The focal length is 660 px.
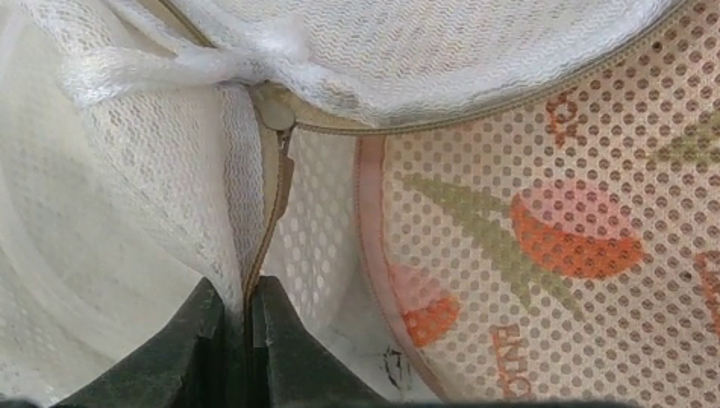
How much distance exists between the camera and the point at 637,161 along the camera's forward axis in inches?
5.81

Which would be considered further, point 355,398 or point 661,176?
point 661,176

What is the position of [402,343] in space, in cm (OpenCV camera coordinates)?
(1.0, 3.5, 16.6)

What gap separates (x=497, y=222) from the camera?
16.0cm

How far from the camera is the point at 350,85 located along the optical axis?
0.149 m

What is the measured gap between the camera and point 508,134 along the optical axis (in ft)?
0.522

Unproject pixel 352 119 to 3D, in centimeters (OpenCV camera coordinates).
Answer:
(-0.2, -1.9, 15.1)

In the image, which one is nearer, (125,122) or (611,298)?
(125,122)

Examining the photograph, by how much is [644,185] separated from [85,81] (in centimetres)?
11.7

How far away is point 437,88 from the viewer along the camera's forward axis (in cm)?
14.8

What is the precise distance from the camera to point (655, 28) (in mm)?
141

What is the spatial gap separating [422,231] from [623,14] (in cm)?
6.3

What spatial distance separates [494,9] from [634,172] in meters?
0.047

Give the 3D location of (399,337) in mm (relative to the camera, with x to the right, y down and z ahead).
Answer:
(9, 33, 166)

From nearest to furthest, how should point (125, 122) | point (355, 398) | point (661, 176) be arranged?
point (355, 398)
point (125, 122)
point (661, 176)

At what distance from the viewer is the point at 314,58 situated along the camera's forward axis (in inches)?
6.04

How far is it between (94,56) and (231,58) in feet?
0.096

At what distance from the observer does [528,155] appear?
0.158 metres

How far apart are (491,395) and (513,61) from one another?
7.7cm

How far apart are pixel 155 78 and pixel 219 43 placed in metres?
0.027

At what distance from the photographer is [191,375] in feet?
0.283

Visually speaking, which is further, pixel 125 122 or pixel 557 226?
pixel 557 226

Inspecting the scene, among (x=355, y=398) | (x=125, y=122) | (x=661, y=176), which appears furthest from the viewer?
(x=661, y=176)
